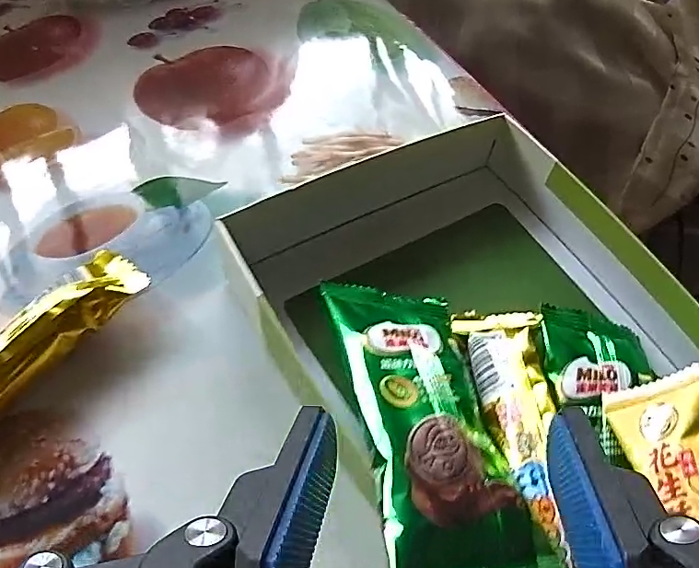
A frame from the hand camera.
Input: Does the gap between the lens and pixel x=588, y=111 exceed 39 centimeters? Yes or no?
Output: yes
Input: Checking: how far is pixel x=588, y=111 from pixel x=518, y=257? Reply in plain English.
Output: The distance is about 35.1 centimeters.
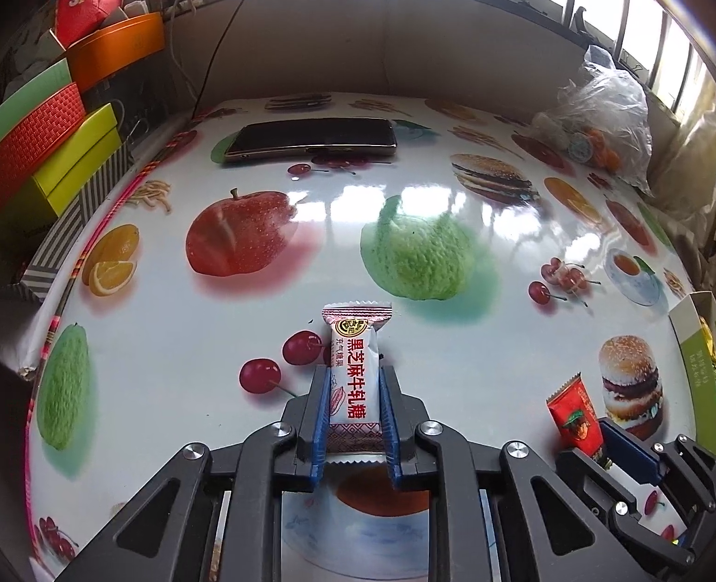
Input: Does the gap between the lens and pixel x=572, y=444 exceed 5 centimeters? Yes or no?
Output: yes
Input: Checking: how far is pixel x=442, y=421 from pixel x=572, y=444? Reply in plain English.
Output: The distance is about 7.2 centimeters.
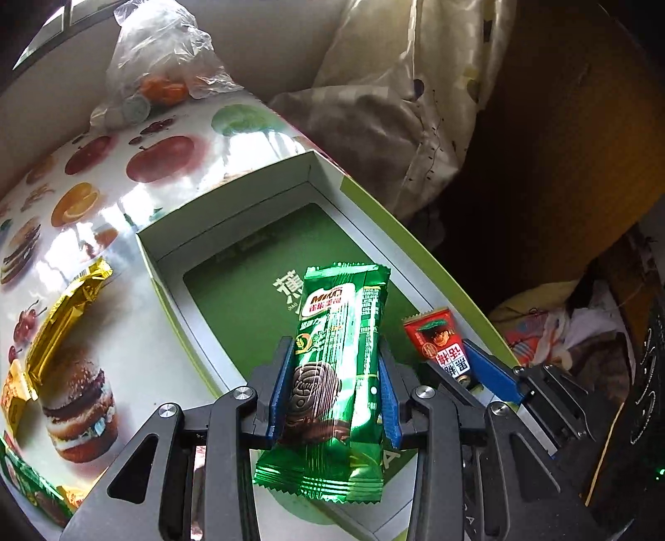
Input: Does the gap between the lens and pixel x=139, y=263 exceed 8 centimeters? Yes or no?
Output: yes
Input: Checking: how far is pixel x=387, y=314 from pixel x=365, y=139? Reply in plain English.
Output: The distance is about 40.1 centimeters.
